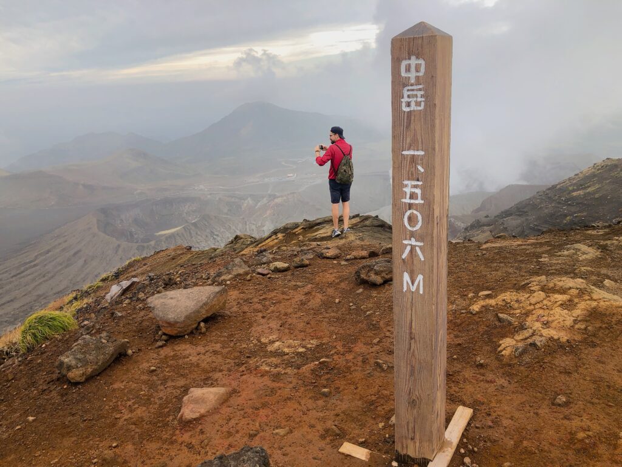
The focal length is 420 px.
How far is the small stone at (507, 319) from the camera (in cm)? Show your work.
Endpoints: (496, 317), (515, 321)
Actual span ≈ 23.2 cm
Apparent span = √((515 − 496)² + (321 − 317)²) = 19 px
Depth = focal length × actual span / apparent span = 420 × 23.2 / 19 = 512.8 cm
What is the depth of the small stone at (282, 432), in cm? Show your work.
Endpoints: (272, 433), (290, 431)
Actual span ≈ 16.6 cm
Apparent span = √((290 − 272)² + (433 − 431)²) = 18 px
Depth = focal length × actual span / apparent span = 420 × 16.6 / 18 = 387.3 cm
